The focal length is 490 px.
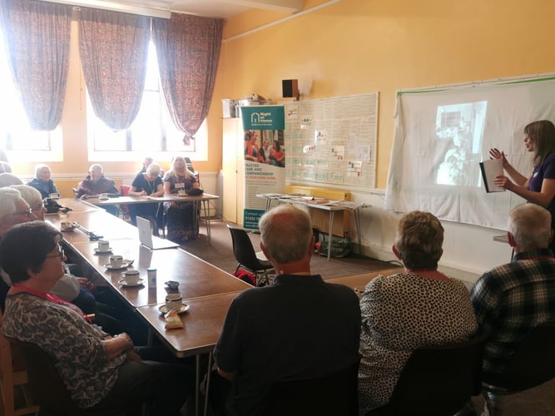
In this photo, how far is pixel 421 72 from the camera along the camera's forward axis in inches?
224

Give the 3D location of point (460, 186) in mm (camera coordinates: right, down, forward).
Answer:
(1985, -230, 5320)

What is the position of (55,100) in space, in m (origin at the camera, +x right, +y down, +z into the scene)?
(-3.77, -1.83, 8.29)

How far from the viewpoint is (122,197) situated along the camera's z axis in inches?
276

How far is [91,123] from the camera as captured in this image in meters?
9.00

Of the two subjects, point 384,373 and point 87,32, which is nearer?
point 384,373

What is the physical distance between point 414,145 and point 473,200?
1051 millimetres

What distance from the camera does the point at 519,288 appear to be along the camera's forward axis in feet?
6.45

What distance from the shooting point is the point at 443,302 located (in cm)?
173

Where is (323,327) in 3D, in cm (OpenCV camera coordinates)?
(15, 38, 157)

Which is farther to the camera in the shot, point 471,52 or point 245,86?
point 245,86

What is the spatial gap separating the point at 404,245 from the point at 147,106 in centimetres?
865

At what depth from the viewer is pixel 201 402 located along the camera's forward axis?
8.91ft

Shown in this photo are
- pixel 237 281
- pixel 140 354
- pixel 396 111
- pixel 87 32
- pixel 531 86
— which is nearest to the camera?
pixel 140 354

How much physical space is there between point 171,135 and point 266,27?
292 cm

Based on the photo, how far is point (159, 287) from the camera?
2666 millimetres

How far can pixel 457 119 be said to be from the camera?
5.33m

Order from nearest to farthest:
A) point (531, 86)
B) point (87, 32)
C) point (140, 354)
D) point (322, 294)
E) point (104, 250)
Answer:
point (322, 294) < point (140, 354) < point (104, 250) < point (531, 86) < point (87, 32)

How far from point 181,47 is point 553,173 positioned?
24.5ft

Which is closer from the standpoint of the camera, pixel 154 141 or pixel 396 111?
pixel 396 111

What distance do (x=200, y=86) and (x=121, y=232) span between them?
5982 millimetres

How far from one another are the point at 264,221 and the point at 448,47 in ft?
14.6

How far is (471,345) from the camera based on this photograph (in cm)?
170
